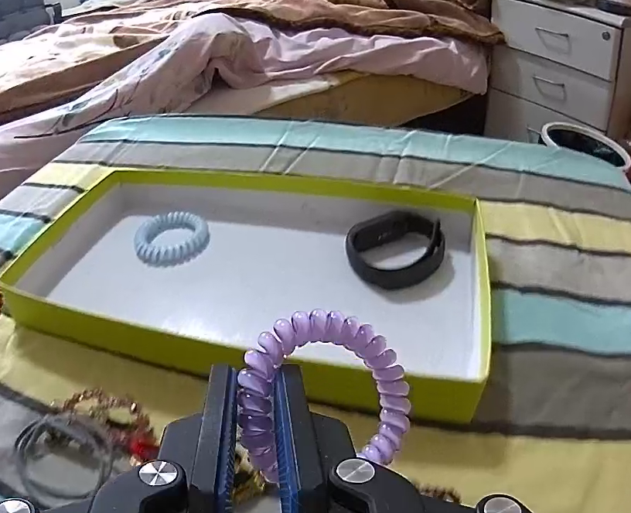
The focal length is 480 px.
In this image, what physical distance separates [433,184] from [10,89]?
2.778 feet

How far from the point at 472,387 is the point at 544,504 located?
0.217ft

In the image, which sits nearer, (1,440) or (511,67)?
(1,440)

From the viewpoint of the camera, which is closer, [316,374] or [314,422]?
[314,422]

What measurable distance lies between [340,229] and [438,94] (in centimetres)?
100.0

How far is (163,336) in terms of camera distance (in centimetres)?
21.9

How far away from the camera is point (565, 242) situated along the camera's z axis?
31.3 centimetres

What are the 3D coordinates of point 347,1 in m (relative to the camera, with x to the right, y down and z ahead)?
(0.114, -0.742, 1.256)

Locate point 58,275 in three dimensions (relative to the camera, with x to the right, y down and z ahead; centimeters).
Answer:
(-17.8, 1.3, 29.8)

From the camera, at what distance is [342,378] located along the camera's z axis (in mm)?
205

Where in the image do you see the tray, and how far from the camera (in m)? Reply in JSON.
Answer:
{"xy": [267, 276], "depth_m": 0.293}

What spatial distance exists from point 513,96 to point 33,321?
4.335 ft

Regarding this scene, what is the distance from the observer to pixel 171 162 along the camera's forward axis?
0.433 m

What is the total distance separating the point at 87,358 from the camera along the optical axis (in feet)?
0.797

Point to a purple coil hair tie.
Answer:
(335, 328)

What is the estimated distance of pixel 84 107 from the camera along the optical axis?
0.690 m

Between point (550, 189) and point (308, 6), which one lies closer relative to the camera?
point (550, 189)

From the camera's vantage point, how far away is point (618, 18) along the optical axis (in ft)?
2.905

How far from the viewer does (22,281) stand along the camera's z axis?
0.880ft
